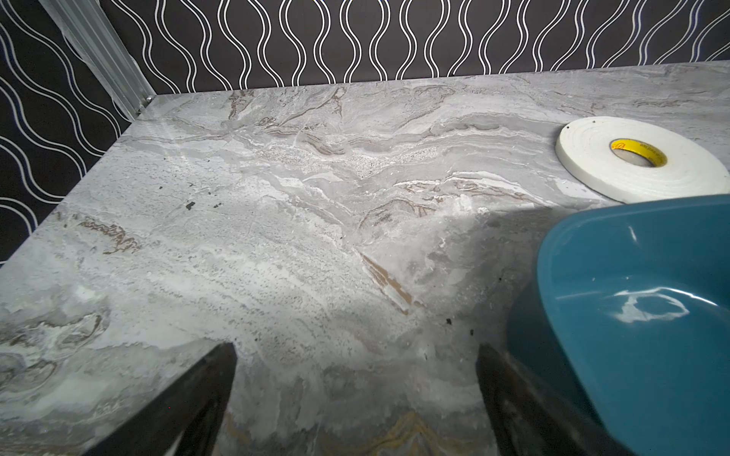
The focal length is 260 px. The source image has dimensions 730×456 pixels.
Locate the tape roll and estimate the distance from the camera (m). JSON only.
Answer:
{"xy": [639, 158], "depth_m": 0.246}

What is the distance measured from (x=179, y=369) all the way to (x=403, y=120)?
28.9 centimetres

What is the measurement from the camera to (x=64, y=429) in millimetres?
130

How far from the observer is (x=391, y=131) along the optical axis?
28.7 centimetres

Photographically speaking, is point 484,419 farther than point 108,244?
No

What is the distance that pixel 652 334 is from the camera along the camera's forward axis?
142 mm

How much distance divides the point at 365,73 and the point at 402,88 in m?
0.076

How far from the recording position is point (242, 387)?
13.9 centimetres

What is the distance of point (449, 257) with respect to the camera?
0.606ft

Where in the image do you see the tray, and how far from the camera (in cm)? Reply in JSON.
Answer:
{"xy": [632, 276], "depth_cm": 15.2}

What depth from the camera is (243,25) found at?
0.358 meters

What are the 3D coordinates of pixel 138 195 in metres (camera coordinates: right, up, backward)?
(-0.205, 0.018, -0.238)

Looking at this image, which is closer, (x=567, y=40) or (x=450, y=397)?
(x=450, y=397)

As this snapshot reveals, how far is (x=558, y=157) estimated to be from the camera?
0.248m

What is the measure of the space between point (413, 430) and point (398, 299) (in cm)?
6.3

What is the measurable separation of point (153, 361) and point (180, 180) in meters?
0.160

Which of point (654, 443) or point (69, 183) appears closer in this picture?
point (654, 443)

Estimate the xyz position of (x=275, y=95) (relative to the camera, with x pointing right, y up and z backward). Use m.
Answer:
(-0.116, 0.157, -0.354)

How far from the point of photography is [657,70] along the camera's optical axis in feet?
1.177
